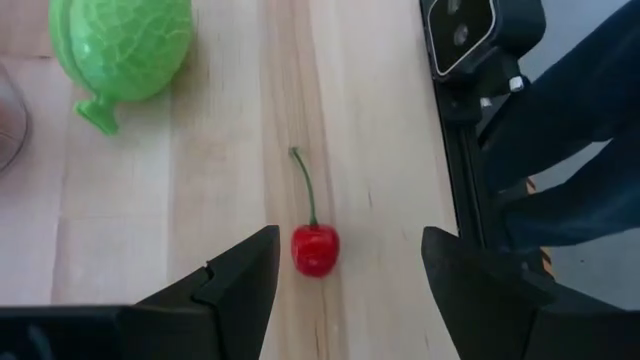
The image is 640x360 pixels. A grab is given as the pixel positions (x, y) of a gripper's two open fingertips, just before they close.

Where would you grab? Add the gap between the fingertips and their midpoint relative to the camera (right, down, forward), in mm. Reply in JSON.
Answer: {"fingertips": [[267, 250], [360, 248]], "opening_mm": 44, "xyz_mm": [-4, 31, 151]}

